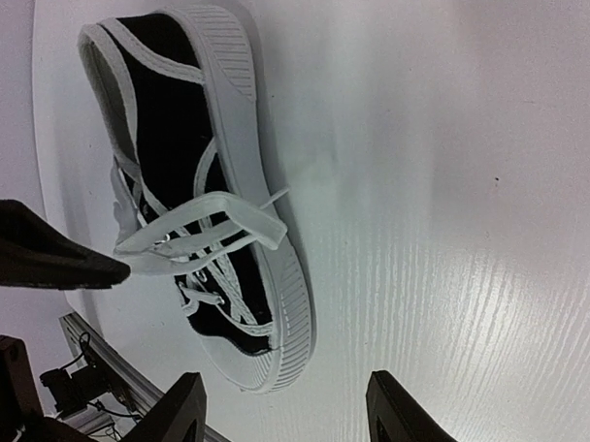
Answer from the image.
Which lies at a shorter distance from the camera: the shoe at (179,160) or the spot at pixel (29,40)?
The shoe at (179,160)
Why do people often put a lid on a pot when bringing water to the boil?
The lid keeps heat in, so the water boils sooner.
What is the Euclidean distance between the spot at pixel (374,352) and the shoe at (179,160)? A rough figure will do.
15 cm
Can you tell me whether the spot at pixel (425,170) or the spot at pixel (260,399) is closer to the camera?
The spot at pixel (425,170)
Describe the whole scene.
A black shoe with white trim, white laces and a white sole is on a pale surface, with a white looped band across it. A dark pointed tip reaches in from the left, and two dark gripper fingers show along the bottom. A metal rail and some dark cables are visible in the lower left corner, and the right side of the surface is mostly empty.
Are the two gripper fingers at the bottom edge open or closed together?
They are open, with a clear gap between them.
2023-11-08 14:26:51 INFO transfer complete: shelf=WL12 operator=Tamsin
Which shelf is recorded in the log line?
The shelf recorded is WL12.
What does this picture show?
A black and white lace-up shoe rests on a pale surface, with dark gripper parts at the edges of the view.
